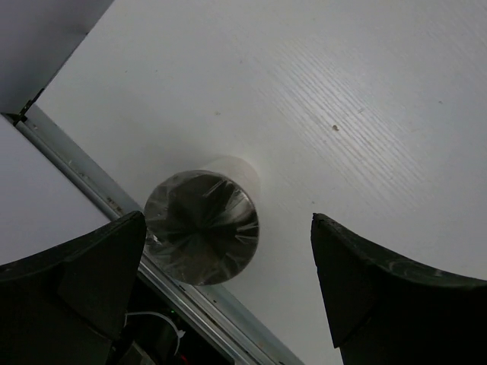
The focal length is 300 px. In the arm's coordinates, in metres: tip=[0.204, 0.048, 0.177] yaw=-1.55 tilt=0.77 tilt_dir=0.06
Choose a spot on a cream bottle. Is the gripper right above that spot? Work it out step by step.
Cream bottle: at (199, 228)
Spot straight below the gripper: (229, 213)
Gap right in the picture ~ -0.016 m
Gap up in the picture ~ -0.009 m
Picture right, in the arm's axes = (cos(yaw), sin(yaw)) = (cos(-1.55), sin(-1.55)) = (0.021, -1.000)
Picture up, in the arm's axes = (-sin(yaw), cos(yaw)) = (1.000, 0.021)
Move = gap right * picture right + gap up * picture up = -0.016 * (0.021, -1.000) + (-0.009) * (1.000, 0.021) = (-0.009, 0.016) m
Target = tip + move = (0.204, 0.048) + (-0.009, 0.016) = (0.195, 0.064) m
Distance to move = sqrt((-0.009)**2 + 0.016**2) = 0.018 m
Lined up (within 0.02 m)? 0.018 < 0.02, so yes
